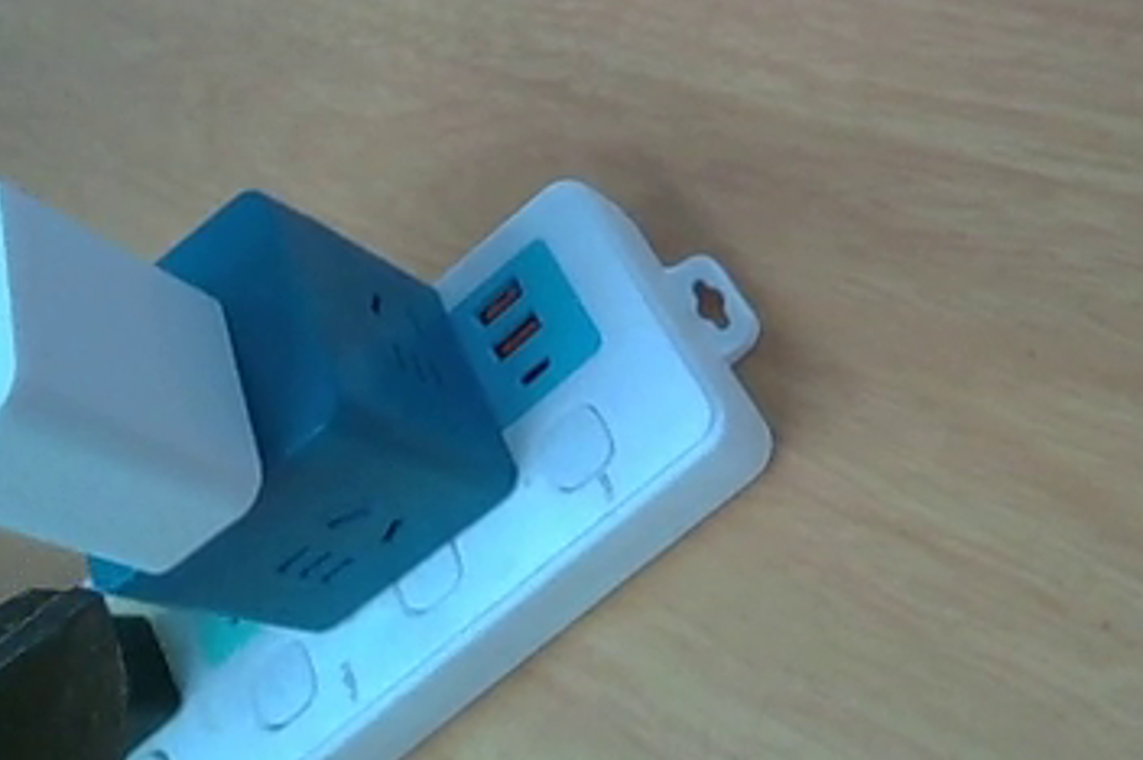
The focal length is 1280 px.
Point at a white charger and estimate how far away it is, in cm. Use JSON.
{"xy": [56, 384], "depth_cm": 18.4}
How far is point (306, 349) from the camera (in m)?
0.227
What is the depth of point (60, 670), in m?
0.086
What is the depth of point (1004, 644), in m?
0.241
